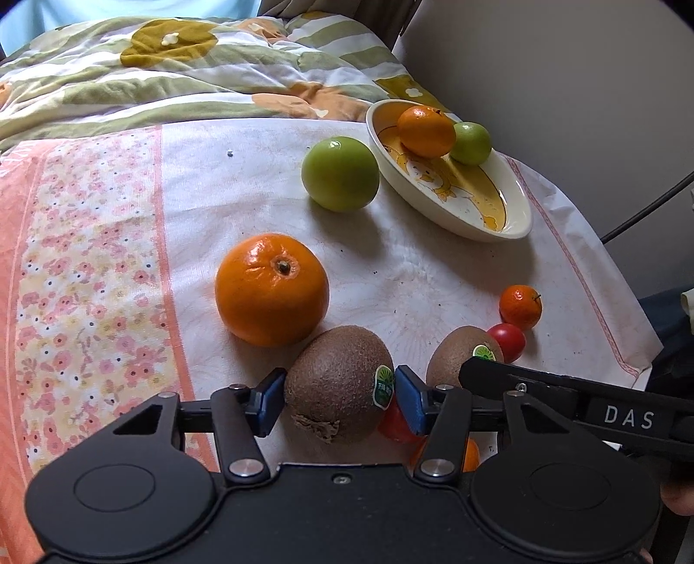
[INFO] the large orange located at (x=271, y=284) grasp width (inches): 2.2
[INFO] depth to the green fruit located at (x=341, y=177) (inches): 8.1
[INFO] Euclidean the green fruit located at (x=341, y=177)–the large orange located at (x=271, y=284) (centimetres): 10.3
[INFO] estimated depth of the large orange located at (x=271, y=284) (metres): 0.143
